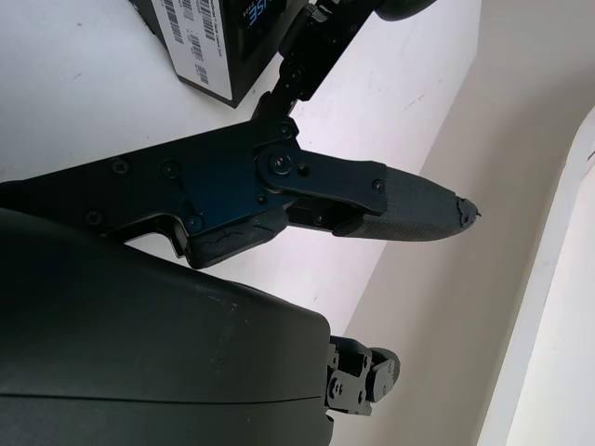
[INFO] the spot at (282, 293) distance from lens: 16.2 in.
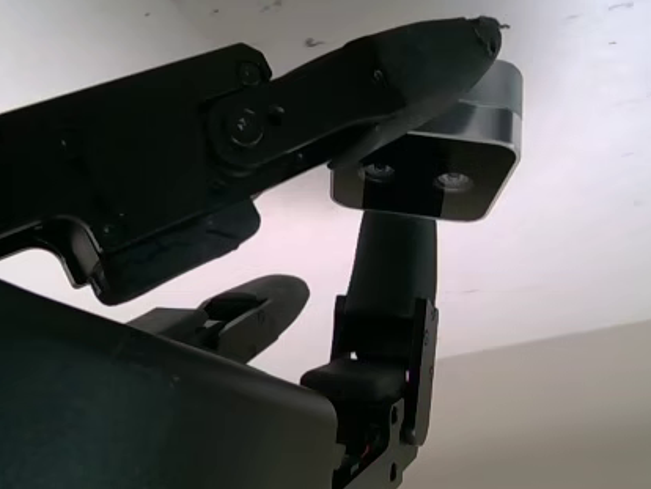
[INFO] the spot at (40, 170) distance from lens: 2.9 in.
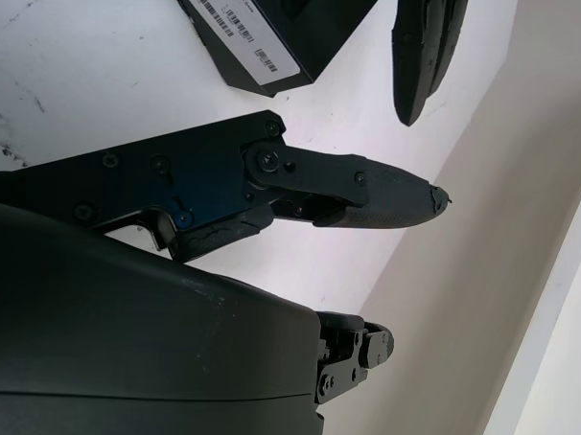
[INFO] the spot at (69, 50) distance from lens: 6.2 in.
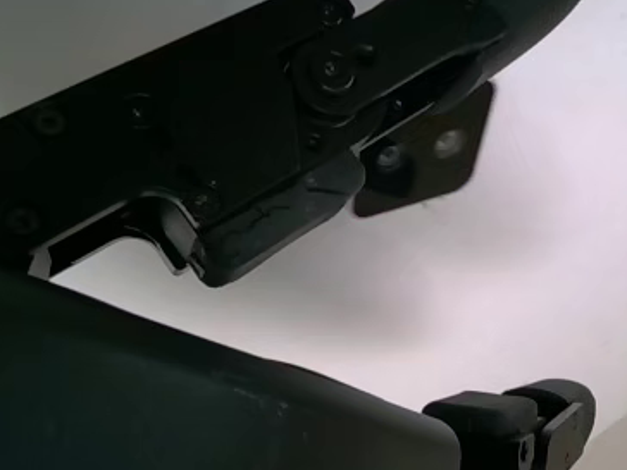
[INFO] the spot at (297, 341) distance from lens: 10.3 in.
